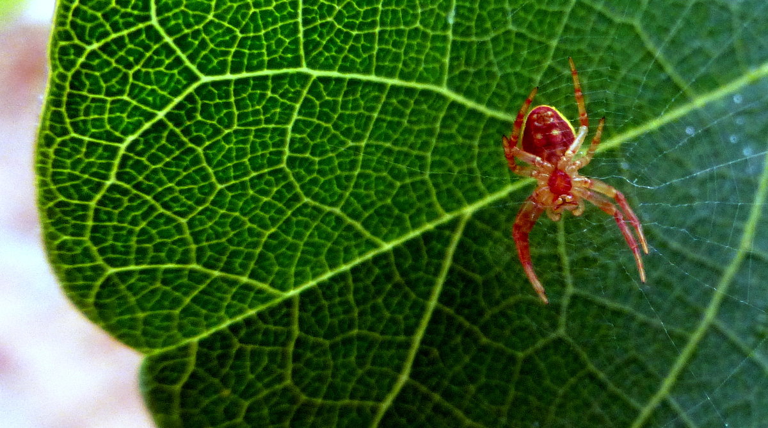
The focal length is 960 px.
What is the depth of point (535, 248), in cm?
5.2
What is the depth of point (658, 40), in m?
0.049
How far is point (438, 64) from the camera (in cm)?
4.8
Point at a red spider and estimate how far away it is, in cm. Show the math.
Pixel: (561, 175)
Edges: (534, 88), (640, 279)
Apparent size = sqrt((640 - 534)^2 + (279 - 88)^2) = 218 px
Physical size ≈ 1.2 cm
Depth = focal length * physical size / apparent size = 960 * 1.2 / 218 = 5.3 cm
